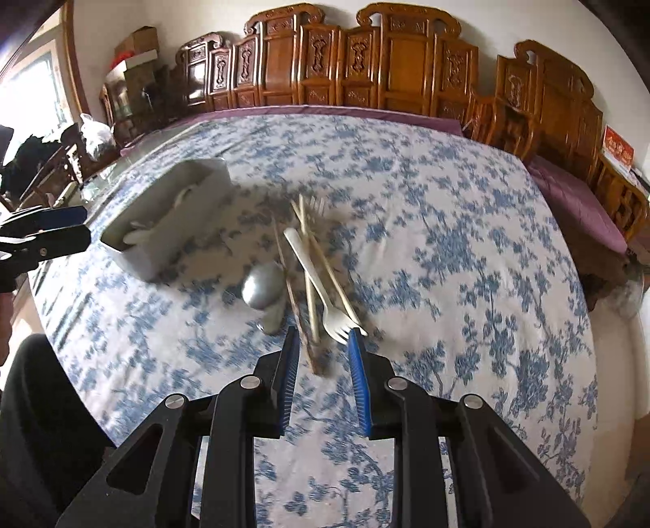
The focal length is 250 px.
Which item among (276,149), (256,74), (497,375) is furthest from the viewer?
(256,74)

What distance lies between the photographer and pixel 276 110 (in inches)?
42.63

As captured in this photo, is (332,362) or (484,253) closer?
(332,362)

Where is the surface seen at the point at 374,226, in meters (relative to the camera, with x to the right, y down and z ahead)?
(0.061, -0.057, 0.294)

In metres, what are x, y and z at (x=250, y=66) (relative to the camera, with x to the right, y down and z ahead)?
(-0.445, -1.271, 1.090)

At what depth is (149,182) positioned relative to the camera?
0.446 m

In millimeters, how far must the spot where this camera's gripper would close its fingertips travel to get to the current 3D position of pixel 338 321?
87

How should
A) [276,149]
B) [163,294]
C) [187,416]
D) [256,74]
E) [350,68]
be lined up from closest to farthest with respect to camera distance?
1. [187,416]
2. [163,294]
3. [276,149]
4. [350,68]
5. [256,74]

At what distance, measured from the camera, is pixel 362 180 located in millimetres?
365

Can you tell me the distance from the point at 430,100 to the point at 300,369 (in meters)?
1.289

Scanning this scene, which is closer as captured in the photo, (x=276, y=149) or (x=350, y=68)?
(x=276, y=149)

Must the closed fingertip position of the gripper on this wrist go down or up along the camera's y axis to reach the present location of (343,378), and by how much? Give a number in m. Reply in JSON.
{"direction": "down", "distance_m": 0.046}

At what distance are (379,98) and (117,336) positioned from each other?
4.431 feet

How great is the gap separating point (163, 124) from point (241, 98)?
2.319ft

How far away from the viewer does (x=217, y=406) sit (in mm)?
63

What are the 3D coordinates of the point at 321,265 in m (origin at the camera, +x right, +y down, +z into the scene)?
(-0.002, -0.009, 0.258)

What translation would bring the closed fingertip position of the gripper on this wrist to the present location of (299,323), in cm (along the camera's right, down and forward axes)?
(-2.2, 0.7, 8.5)

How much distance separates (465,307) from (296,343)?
0.612 ft

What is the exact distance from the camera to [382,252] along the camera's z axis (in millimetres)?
267

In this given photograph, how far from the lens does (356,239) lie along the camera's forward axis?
0.923 ft

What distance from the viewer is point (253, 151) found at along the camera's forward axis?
46.7cm

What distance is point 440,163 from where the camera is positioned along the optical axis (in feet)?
1.332

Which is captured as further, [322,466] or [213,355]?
[213,355]

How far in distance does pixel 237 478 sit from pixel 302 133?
60.5 cm

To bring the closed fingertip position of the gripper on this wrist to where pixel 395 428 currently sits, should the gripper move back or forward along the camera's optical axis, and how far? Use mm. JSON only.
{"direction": "back", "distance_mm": 66}

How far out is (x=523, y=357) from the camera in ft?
0.576

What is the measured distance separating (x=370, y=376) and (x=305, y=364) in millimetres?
121
